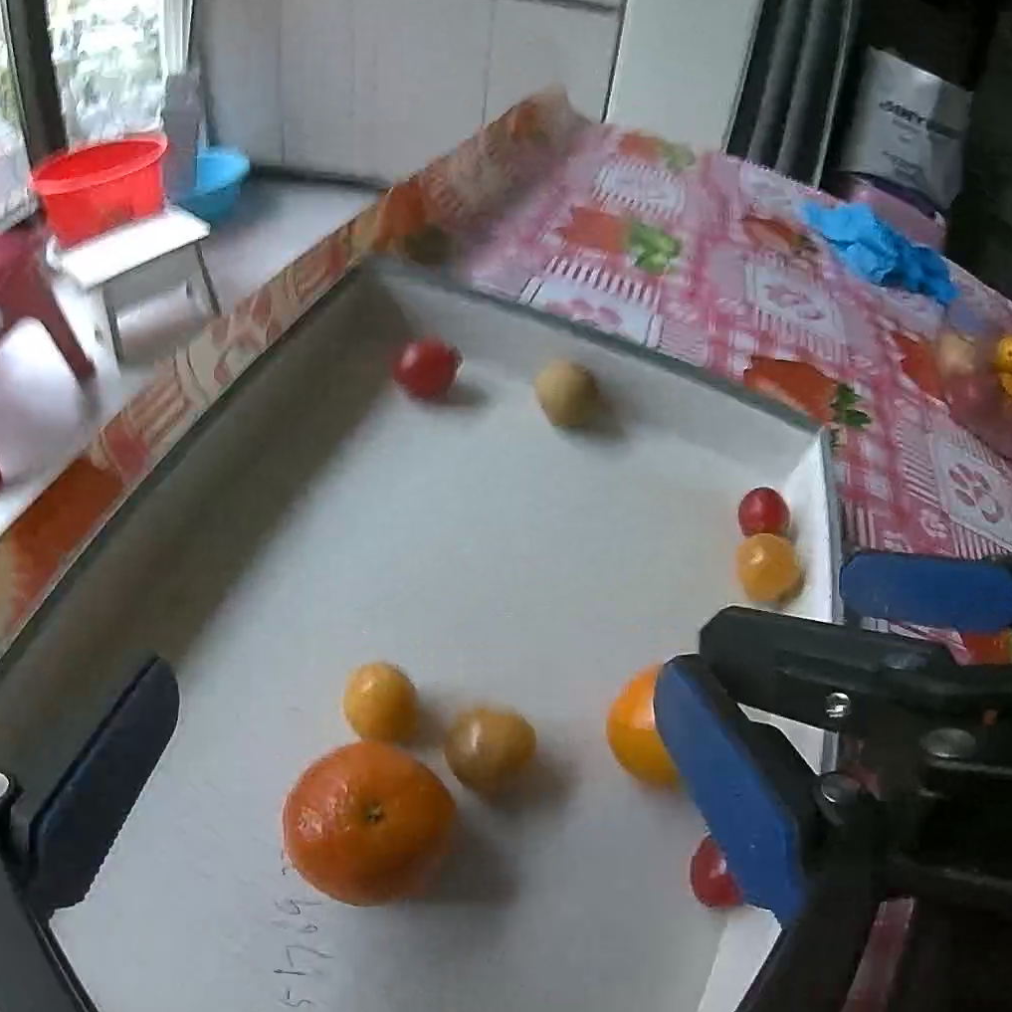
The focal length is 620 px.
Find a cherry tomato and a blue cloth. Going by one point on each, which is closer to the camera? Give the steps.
Cherry tomato: at (428, 368), depth ≈ 23.5 cm
Blue cloth: at (870, 247), depth ≈ 39.1 cm
Comparison: 23.5 < 39.1
Closer: cherry tomato
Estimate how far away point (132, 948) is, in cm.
11.1
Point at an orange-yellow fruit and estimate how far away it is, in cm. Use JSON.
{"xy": [367, 822], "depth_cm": 11.2}
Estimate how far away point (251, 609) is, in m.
0.179
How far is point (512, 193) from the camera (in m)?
0.401
